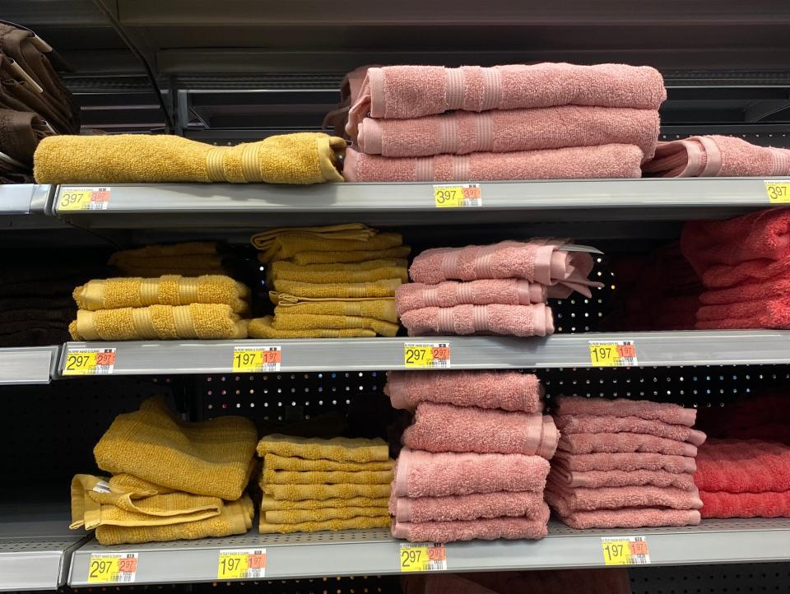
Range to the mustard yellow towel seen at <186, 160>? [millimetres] 776
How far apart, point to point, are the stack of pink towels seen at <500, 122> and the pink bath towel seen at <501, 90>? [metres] 0.037
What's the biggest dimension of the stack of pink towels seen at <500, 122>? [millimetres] 384
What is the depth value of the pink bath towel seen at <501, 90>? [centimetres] 79.8
